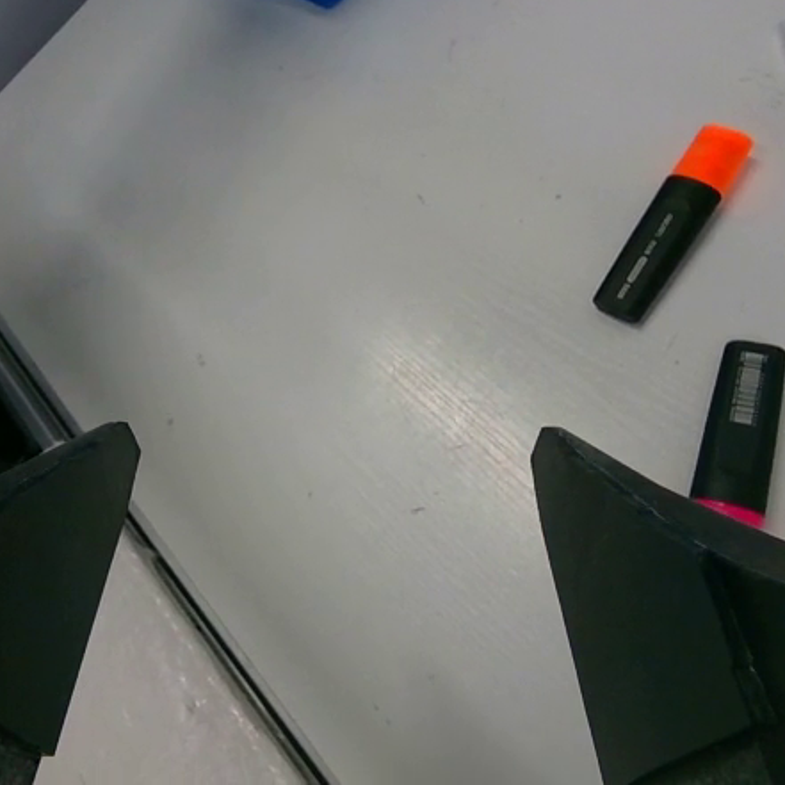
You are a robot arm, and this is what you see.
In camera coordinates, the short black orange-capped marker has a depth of 33 centimeters.
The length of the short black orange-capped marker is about 11 centimeters.
